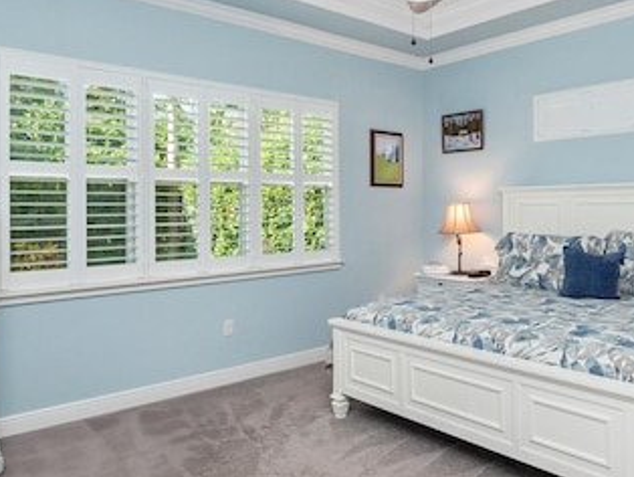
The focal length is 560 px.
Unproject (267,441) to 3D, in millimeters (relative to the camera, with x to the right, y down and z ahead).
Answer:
(-266, 1146, 3306)

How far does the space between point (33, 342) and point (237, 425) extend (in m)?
1.34

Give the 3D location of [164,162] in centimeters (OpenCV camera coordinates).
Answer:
(-107, -55, 407)

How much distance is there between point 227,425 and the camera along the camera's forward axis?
3568 millimetres

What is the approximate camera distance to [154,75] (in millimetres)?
3964

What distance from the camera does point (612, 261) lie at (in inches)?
141

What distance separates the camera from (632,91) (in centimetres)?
405

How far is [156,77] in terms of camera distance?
13.0 ft

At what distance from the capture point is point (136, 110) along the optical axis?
391 cm

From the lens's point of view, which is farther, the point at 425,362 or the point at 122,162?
the point at 122,162

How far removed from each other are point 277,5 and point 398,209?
232cm

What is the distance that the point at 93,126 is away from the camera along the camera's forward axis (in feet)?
12.3

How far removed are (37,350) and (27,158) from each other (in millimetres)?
1171

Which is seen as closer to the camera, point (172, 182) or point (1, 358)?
point (1, 358)

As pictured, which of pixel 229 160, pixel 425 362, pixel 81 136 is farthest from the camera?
pixel 229 160

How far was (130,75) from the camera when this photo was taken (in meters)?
3.87

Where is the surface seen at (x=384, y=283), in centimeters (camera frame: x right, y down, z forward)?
(68, 43, 546)

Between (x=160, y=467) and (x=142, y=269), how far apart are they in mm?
1420

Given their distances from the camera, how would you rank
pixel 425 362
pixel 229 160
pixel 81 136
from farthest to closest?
pixel 229 160, pixel 81 136, pixel 425 362

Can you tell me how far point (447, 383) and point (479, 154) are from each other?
9.35 feet

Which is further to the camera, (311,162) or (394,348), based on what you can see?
(311,162)

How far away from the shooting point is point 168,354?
4.14m

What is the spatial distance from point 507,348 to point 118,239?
8.64ft
